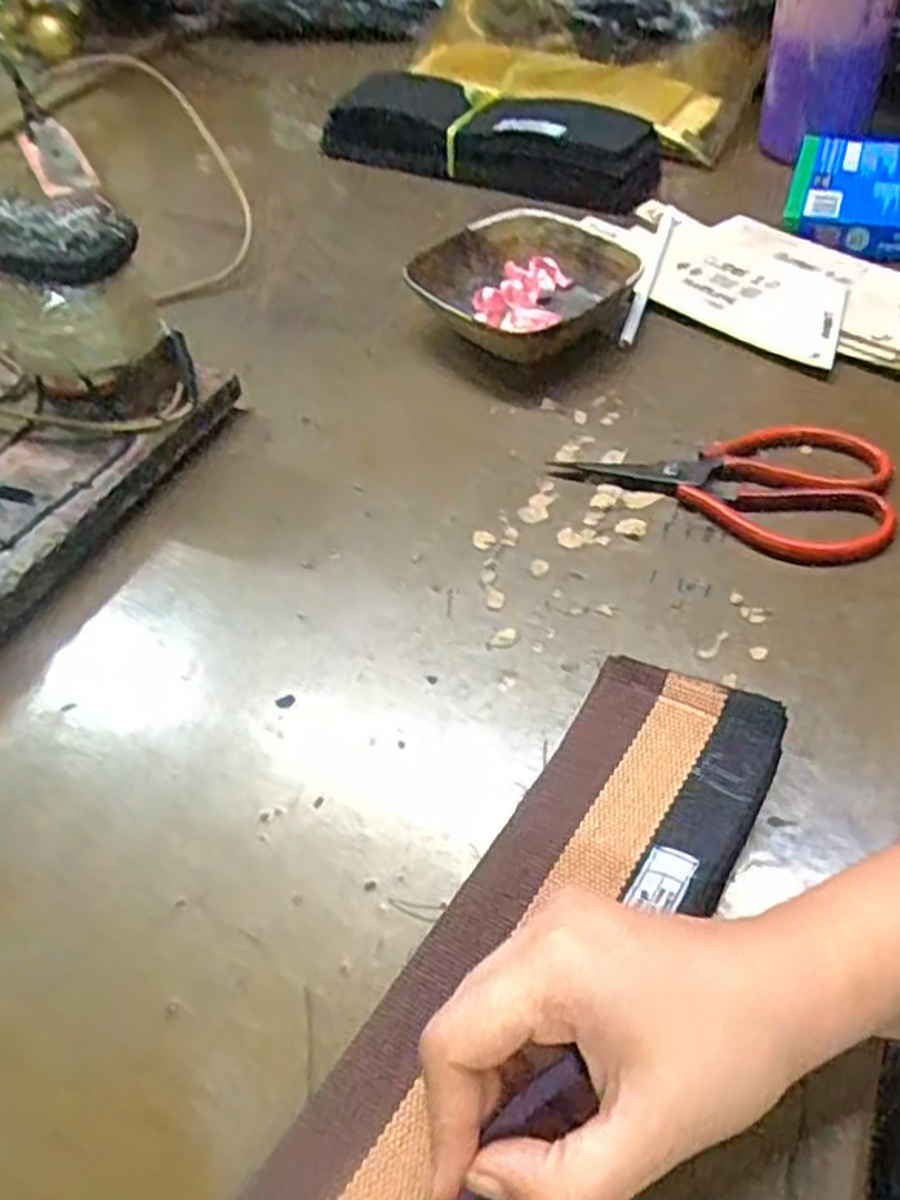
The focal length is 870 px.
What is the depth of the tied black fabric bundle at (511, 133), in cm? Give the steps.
Endpoints: (328, 112), (661, 173)
Physical size ~ 27.9 cm
Size in the image = sqrt((661 - 328)**2 + (173 - 112)**2) = 339 px
Distance = focal length * physical size / size in the image = 870 * 27.9 / 339 = 71.6 cm
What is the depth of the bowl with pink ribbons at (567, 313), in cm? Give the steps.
Endpoints: (402, 274), (638, 274)
Physical size ~ 15.2 cm
Size in the image = 638 - 402 = 236 px
Distance = focal length * physical size / size in the image = 870 * 15.2 / 236 = 56.0 cm
